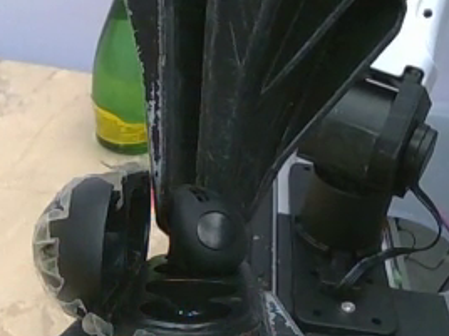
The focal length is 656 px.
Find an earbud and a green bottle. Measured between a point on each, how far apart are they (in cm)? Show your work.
Earbud: pixel (212, 231), depth ≈ 13.3 cm
Green bottle: pixel (121, 86), depth ≈ 54.2 cm
Gap across the image ≈ 13.2 cm
Depth gap = 54.2 - 13.3 = 40.9 cm
Total distance = √(gap across the image² + depth gap²) = √(13.2² + 40.9²) = 43.0 cm
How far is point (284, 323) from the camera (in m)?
0.120
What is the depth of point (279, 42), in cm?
13.6
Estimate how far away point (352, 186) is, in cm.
45.2
